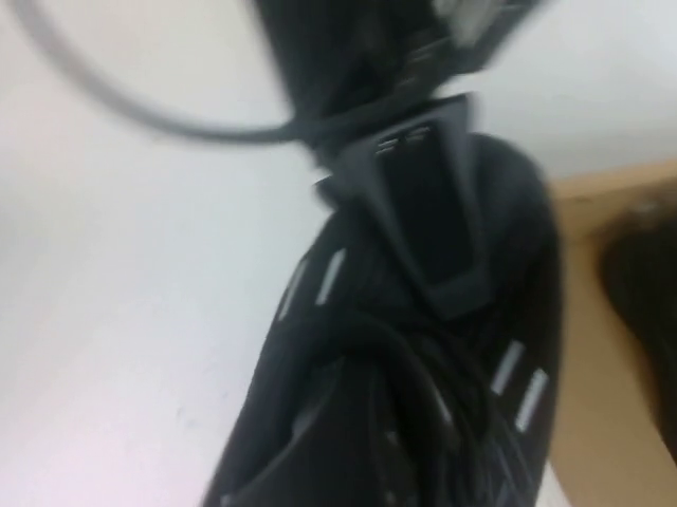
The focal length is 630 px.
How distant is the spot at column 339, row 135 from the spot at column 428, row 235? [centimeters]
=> It comes to 4.7cm.
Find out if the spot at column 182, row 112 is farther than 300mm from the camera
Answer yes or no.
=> yes
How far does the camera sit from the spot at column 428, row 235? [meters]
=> Roughly 0.225m from the viewpoint.
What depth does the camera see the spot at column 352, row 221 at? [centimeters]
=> Roughly 22.9cm from the viewpoint.
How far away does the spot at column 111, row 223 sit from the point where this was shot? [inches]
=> Somewhere near 18.7in.
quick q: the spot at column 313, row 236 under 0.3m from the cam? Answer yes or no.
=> no
